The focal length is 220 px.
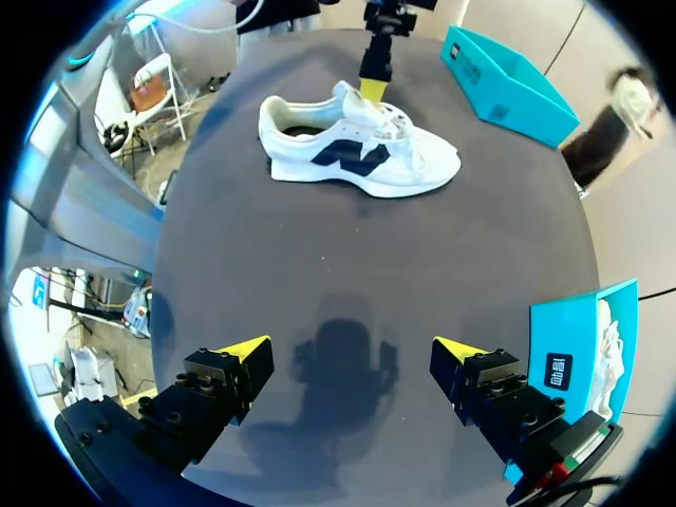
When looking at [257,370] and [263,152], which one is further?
[263,152]

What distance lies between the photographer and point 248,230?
0.967 ft

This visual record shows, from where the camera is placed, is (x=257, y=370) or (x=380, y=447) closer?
(x=257, y=370)

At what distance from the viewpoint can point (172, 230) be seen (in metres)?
0.29

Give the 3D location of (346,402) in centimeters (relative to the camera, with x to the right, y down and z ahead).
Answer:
(-0.7, 18.5, 24.5)

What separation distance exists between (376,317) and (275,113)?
0.30m

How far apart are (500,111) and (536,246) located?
0.31 meters

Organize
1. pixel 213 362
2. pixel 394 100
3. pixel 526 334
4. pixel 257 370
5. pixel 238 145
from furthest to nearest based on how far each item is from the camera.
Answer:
pixel 394 100
pixel 238 145
pixel 526 334
pixel 257 370
pixel 213 362

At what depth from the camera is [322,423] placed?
237 millimetres

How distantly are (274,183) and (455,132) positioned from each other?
35.3cm

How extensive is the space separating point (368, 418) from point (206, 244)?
343 mm

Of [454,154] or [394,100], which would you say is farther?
[394,100]

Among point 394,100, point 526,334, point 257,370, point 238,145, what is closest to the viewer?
point 257,370

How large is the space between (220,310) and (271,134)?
0.24 m

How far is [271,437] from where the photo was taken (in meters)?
0.23

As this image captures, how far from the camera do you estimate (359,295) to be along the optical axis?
0.913 feet

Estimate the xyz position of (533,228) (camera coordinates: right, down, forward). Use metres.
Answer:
(0.339, -0.059, 0.310)

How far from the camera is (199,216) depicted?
299 millimetres

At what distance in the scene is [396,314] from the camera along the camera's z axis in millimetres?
274

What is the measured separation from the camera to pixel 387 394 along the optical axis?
249 millimetres

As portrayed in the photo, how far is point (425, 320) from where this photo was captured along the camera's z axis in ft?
0.89

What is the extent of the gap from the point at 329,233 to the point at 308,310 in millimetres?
104

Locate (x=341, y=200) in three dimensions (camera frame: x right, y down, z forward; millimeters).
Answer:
(-15, -85, 308)
